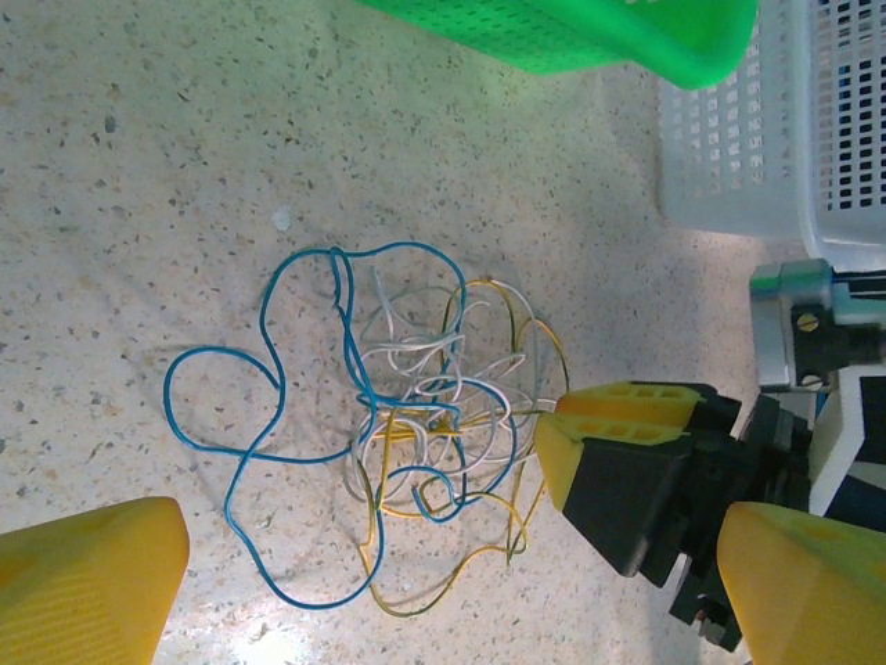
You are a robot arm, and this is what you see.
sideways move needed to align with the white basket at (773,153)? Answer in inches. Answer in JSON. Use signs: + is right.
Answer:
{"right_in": 7.1}
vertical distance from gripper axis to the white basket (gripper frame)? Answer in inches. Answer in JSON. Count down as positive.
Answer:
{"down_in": -1.0}
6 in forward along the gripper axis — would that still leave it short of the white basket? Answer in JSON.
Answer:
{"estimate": true}
